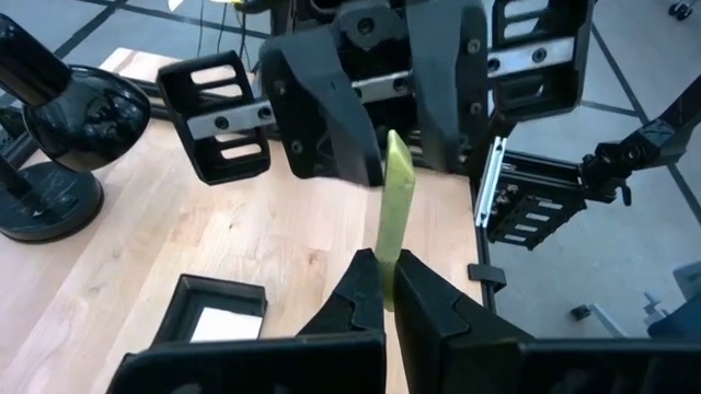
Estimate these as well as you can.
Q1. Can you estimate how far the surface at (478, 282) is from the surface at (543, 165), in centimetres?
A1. Roughly 31.5 centimetres.

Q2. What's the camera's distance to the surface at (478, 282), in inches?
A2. The depth is 21.3 inches.

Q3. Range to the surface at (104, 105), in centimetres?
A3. The surface at (104, 105) sits about 39.1 centimetres away.

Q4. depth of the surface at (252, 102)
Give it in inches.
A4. Close to 6.4 inches.

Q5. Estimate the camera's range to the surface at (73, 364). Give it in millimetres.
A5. I'd estimate 400 millimetres.

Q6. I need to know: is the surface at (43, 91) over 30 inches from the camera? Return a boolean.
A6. False

